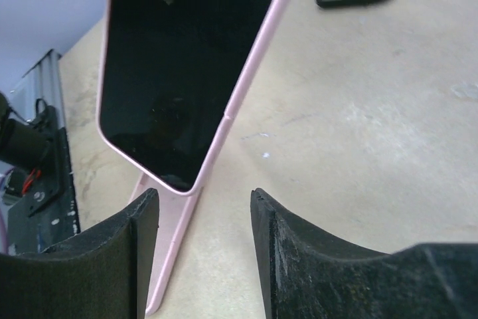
1. Left of the end effector or right of it, where's the pink case at 172,227?
left
2. Along the gripper's axis, how far is the pink case at 172,227 ahead of the jaws?
4.4 centimeters
3. Distance the end effector must still advance to draw level with the phone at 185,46?
3.6 centimeters
4. aligned with the phone within 3 centimeters?
no
